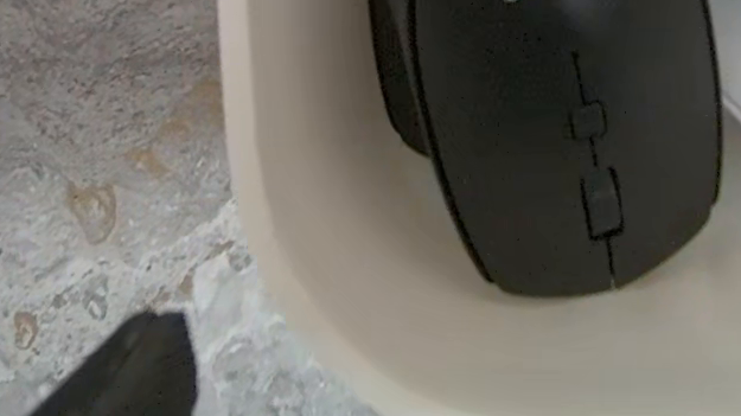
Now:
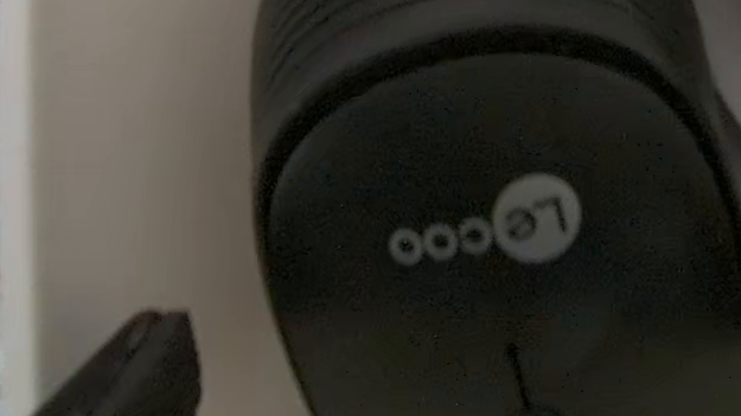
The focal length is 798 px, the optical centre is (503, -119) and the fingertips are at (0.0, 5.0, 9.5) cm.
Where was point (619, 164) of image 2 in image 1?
out of view
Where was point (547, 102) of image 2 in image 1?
out of view
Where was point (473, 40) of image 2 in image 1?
out of view
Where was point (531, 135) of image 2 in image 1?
out of view
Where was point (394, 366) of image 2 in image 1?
[496, 74]
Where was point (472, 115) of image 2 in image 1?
out of view
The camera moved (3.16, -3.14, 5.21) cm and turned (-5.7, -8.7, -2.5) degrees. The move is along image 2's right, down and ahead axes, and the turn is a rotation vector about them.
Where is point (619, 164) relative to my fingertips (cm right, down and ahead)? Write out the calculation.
Same point in image 1: out of view, so can't triangulate
Depth ~ 8.4 cm
Right of the camera ~ 1.2 cm
Down from the camera ~ 2.8 cm
From the fingertips = (right, down, depth) - fingertips = (1.2, 2.8, 8.4) - (0.0, 5.0, 9.5) = (1.2, -2.2, -1.1) cm
Is that point where the fingertips would close? no
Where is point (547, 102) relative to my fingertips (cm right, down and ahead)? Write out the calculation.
Same point in image 1: out of view, so can't triangulate
Depth ~ 8.3 cm
Right of the camera = (x - centre x) * depth / focal length = (547 - 503) * 8.3 / 798 = 0.5 cm
Down from the camera = (y - centre y) * depth / focal length = (102 - (-119)) * 8.3 / 798 = 2.3 cm
From the fingertips = (right, down, depth) - fingertips = (0.5, 2.3, 8.3) - (0.0, 5.0, 9.5) = (0.5, -2.7, -1.2) cm
Is that point where the fingertips would close? no
